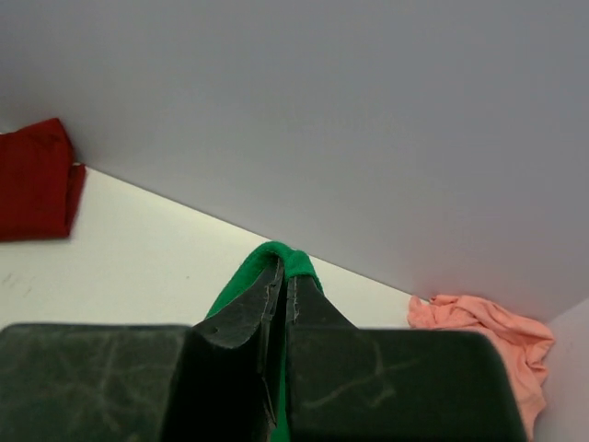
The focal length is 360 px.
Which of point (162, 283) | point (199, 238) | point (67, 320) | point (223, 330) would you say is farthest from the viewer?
point (199, 238)

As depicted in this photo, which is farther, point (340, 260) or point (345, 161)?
point (340, 260)

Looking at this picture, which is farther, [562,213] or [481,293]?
[481,293]

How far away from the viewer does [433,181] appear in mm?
531

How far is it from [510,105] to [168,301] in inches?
21.65

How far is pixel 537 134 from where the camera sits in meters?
0.445

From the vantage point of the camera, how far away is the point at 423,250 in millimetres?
630

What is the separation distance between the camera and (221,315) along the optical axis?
8.6cm

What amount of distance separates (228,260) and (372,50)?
1.365 feet

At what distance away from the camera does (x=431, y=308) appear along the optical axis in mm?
692

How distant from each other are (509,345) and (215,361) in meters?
0.779

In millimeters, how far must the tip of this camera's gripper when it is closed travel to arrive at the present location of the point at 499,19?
382

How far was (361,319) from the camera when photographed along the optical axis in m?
0.649

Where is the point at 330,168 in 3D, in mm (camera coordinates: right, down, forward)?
(45, -78, 561)

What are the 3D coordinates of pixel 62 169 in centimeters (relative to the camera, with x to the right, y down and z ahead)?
(-42.0, -8.6, 62.8)

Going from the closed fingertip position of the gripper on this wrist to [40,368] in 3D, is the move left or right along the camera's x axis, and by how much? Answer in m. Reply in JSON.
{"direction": "left", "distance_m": 0.018}

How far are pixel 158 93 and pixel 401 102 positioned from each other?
360 mm

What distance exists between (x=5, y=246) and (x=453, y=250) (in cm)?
72.1

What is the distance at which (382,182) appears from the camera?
21.86 inches

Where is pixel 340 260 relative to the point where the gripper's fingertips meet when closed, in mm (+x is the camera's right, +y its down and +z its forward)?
(81, 62, 552)

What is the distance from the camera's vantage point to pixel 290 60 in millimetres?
463

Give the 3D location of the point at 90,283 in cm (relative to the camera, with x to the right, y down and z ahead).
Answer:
(-32.6, 10.0, 55.5)

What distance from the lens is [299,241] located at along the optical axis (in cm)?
69.5

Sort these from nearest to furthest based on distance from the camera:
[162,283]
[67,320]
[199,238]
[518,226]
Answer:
[67,320], [518,226], [162,283], [199,238]

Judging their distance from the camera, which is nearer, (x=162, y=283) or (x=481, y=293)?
(x=162, y=283)

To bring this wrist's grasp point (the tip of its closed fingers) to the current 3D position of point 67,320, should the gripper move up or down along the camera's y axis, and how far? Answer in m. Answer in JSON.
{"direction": "down", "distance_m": 0.127}

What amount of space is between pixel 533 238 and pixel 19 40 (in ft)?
2.785
